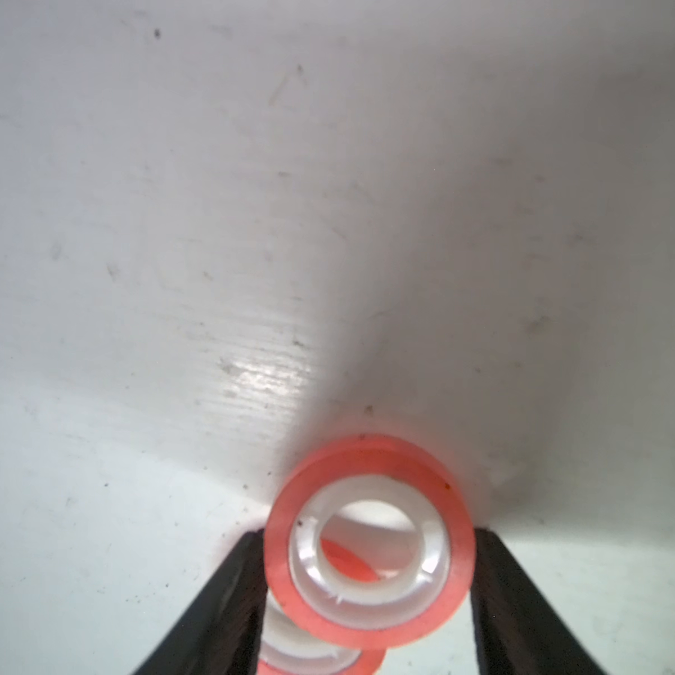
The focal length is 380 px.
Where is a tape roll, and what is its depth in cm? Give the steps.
Position in the image: (361, 615)
Edges: (264, 542), (475, 542)
Span in the image = 475 - 264 = 211 px
Physical span ≈ 5.0 cm
Depth = focal length * physical span / span in the image = 380 * 5.0 / 211 = 9.0 cm
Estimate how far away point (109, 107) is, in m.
0.072
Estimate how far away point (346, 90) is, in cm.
6.7
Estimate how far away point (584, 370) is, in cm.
8.2
